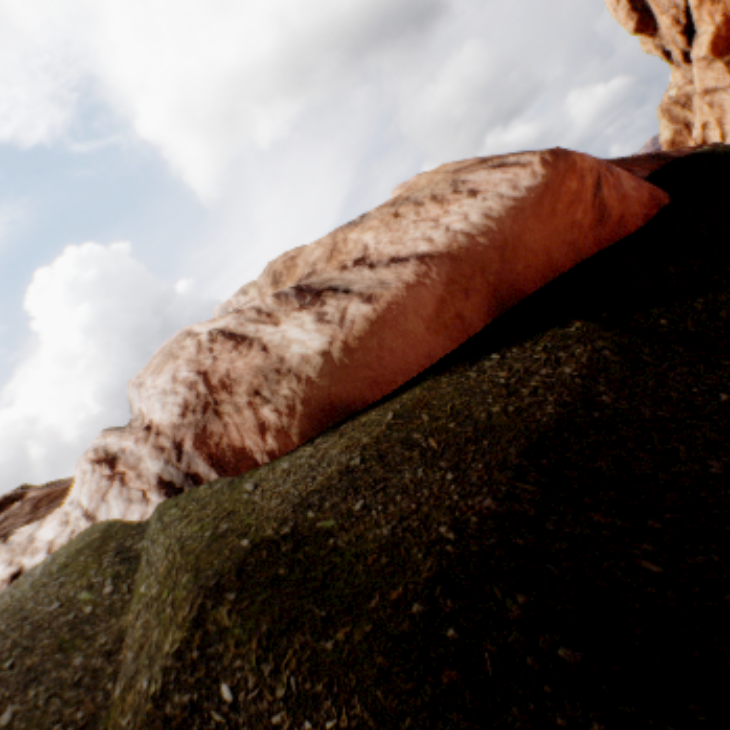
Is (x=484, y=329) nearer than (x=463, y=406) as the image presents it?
No

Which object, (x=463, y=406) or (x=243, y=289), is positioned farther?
(x=243, y=289)

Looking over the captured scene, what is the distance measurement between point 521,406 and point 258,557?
1945 millimetres

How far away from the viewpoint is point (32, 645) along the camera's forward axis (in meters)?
4.43

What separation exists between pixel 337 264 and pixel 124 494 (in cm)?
317

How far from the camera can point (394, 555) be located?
3.65 m

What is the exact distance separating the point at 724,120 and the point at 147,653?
4165 cm

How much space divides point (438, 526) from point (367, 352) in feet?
6.91

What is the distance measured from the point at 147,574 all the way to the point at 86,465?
1.96 m

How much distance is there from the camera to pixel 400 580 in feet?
11.4

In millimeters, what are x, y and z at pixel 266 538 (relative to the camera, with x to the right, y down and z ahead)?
(-606, 1071, 4120)

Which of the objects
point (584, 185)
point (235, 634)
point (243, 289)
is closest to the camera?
point (235, 634)

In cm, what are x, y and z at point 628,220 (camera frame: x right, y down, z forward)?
(254, -139, 643)

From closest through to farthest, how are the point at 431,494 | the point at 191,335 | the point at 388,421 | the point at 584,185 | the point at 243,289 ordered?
the point at 431,494, the point at 388,421, the point at 584,185, the point at 191,335, the point at 243,289

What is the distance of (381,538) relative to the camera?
12.5ft

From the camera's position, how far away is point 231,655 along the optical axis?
3.48 metres

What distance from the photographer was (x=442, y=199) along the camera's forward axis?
22.8ft

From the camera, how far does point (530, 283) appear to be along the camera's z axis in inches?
233

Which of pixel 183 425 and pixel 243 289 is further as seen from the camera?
pixel 243 289

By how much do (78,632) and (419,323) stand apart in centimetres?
337

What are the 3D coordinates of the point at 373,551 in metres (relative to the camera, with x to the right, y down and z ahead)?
(0.05, 1.04, 3.74)

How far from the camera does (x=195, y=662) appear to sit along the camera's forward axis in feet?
11.6

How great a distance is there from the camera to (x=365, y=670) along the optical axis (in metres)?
3.09
